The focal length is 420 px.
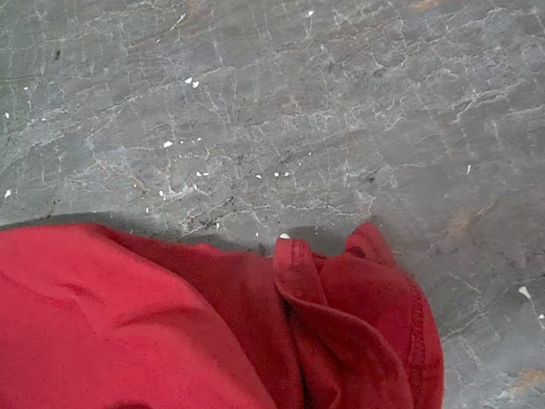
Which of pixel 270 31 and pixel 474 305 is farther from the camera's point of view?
pixel 270 31

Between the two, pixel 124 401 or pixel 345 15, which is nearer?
pixel 124 401

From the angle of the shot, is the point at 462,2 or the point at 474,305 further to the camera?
the point at 462,2

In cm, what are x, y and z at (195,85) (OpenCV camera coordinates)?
(-5.9, -8.6, 36.2)

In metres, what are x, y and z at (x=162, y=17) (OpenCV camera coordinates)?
(-0.091, -0.145, 0.396)

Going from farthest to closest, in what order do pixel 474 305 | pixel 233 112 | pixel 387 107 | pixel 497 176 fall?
pixel 233 112, pixel 387 107, pixel 497 176, pixel 474 305

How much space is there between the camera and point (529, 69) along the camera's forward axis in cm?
29.6

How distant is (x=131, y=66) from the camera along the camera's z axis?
385 millimetres

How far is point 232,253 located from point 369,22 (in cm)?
20.0

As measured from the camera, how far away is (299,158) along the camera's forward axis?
31.7 centimetres

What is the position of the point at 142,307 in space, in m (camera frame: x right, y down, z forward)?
(-0.079, 0.061, 0.264)

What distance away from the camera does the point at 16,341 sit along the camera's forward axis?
299 mm

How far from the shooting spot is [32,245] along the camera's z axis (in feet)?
1.00

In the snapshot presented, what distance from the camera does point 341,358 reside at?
24.0cm

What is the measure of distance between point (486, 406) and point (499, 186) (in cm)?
13.5

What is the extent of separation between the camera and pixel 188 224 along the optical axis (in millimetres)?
320

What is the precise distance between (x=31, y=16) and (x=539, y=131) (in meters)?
0.44

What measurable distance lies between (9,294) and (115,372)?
10.4 cm

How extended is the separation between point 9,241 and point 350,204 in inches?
9.44

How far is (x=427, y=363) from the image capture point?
228mm

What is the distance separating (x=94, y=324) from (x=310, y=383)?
0.466ft

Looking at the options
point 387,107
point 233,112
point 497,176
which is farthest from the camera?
point 233,112

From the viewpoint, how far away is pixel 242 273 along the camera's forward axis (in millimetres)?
284
